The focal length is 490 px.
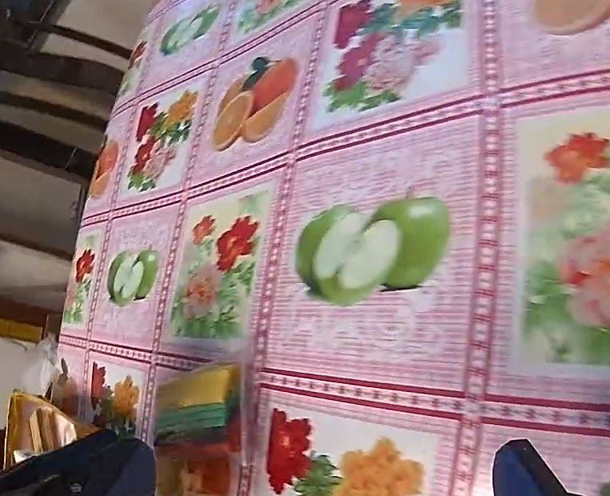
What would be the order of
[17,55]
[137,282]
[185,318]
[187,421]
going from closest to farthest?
[187,421], [185,318], [137,282], [17,55]

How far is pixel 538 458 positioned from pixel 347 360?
12.4cm

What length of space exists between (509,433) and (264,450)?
0.13 metres

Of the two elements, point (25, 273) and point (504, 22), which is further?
point (25, 273)

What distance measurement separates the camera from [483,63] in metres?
0.20

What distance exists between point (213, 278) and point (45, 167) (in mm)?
1877

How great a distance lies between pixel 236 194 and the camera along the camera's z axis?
31.9 cm

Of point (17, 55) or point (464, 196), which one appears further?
point (17, 55)

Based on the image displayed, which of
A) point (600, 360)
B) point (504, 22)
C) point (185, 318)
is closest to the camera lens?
point (600, 360)

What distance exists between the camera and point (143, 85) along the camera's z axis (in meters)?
0.48

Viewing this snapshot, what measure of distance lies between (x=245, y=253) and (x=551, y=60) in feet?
0.65

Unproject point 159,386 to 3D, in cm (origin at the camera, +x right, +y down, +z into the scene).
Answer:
(-9.9, 9.1, 31.2)

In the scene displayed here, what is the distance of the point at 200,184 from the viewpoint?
359 millimetres

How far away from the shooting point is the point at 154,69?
1.553 feet

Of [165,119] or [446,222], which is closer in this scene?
[446,222]

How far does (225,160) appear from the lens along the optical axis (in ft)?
1.12

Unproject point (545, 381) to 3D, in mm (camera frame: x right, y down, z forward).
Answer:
(81, 43, 147)

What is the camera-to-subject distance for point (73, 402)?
1.400 ft

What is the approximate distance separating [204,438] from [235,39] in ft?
1.04

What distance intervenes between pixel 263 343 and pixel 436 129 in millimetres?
139

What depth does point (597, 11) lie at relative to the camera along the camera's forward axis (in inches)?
6.54

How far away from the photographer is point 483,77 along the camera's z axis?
0.661 feet

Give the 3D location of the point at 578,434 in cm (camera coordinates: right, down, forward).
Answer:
(8.9, 5.8, 13.3)
